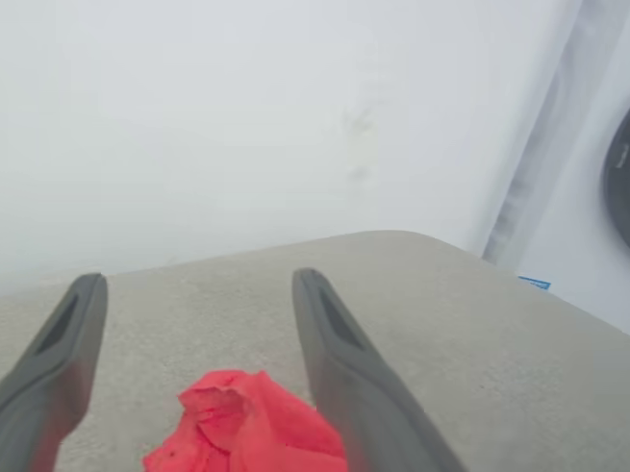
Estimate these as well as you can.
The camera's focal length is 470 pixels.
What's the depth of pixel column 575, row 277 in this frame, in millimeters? 1204 mm
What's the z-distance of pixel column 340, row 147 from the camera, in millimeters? 801 mm
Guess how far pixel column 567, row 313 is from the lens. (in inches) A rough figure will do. 21 in
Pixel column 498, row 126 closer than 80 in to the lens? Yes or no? yes
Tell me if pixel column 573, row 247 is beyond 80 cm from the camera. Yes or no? yes
